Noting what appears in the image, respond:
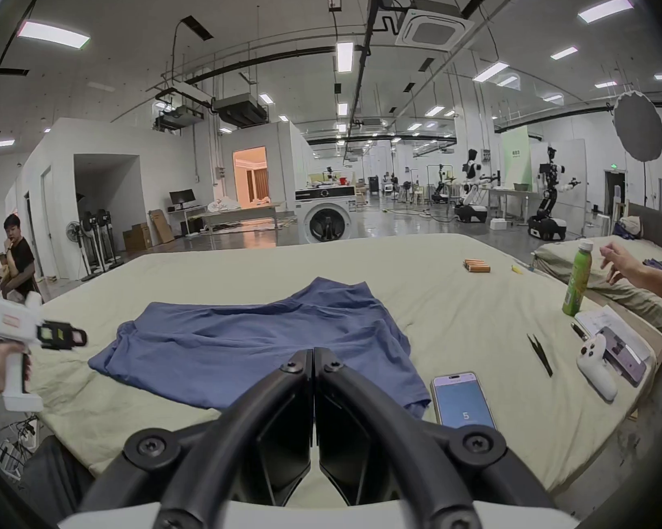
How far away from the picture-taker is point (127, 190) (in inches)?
163.39

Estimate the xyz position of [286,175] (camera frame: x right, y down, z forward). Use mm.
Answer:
(-1384, -2762, 6746)

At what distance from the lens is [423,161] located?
7.652m

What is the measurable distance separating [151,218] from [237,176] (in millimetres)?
3281

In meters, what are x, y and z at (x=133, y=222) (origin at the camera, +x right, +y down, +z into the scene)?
(-5.069, -1.013, 4.417)

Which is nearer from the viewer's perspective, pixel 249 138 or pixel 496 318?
pixel 496 318

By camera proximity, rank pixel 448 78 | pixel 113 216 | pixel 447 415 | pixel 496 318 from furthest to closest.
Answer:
1. pixel 448 78
2. pixel 113 216
3. pixel 496 318
4. pixel 447 415

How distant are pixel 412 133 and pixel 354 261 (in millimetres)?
8956

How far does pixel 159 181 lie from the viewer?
473.1 cm

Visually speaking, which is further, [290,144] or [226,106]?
[290,144]

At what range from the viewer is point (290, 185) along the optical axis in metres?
6.839

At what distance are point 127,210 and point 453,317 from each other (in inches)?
271.41

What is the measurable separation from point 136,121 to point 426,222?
32.141ft

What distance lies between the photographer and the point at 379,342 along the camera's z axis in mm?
388

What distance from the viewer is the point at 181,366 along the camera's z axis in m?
0.354

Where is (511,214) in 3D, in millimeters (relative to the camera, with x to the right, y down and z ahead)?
(4692, -1205, 4717)

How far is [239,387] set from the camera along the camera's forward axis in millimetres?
322

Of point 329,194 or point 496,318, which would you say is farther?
point 329,194

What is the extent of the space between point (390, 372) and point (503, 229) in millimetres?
4651

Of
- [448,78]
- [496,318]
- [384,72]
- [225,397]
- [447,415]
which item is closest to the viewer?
[447,415]

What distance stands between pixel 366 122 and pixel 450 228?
589.7cm

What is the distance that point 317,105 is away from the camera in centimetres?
786.4

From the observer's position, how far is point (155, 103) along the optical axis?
4.872 metres
